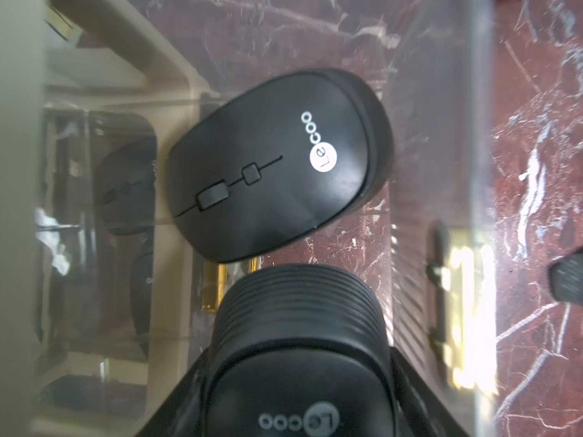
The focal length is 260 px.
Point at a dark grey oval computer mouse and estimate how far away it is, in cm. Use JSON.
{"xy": [287, 159], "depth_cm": 9.4}
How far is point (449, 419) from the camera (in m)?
0.061
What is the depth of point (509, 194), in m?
0.265
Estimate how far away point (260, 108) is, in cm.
9.5
